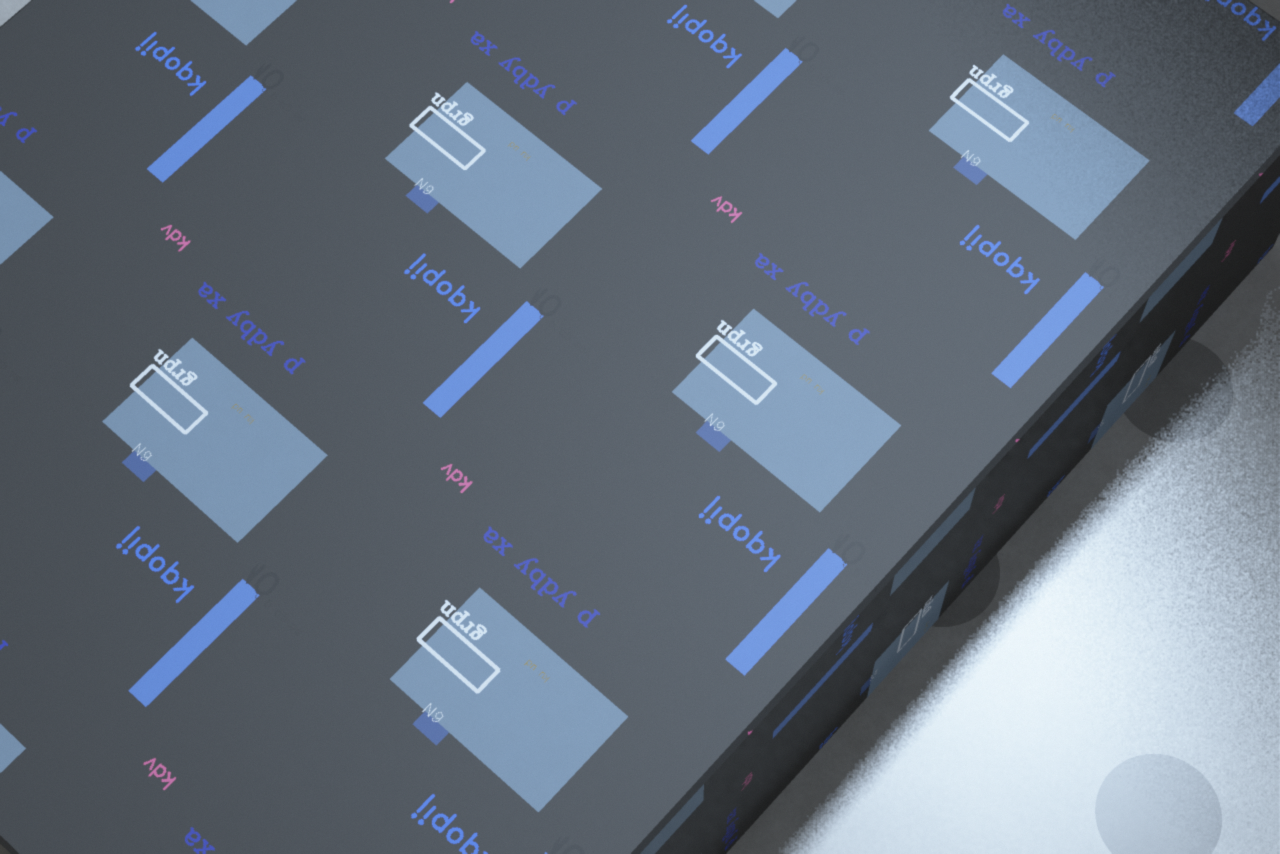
The actual distance between the spot at pixel (1261,237) and the spot at pixel (128,807) is close to 7.8 inches.
The scene depth at the spot at pixel (21,249) is 14.0 inches.
The camera's distance to the spot at pixel (1261,237) comes out to 15.6 inches.
The camera is separated from the spot at pixel (71,418) by 13.5 inches.
